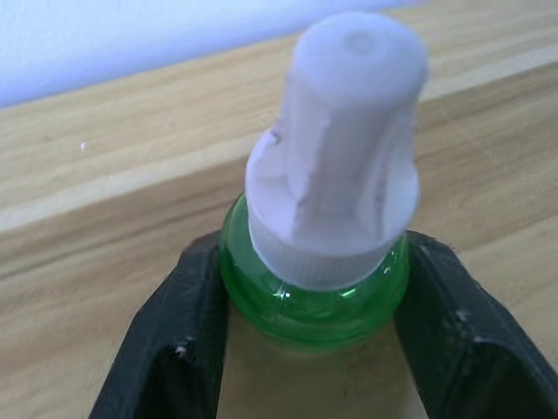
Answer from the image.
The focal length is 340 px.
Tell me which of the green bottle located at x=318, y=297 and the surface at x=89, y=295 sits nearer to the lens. green bottle located at x=318, y=297
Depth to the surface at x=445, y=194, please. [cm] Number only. 11.6
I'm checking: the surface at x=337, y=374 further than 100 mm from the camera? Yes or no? no
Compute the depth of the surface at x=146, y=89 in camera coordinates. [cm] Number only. 13.9
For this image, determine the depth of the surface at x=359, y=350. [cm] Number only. 8.4
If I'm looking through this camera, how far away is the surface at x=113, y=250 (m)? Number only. 0.104
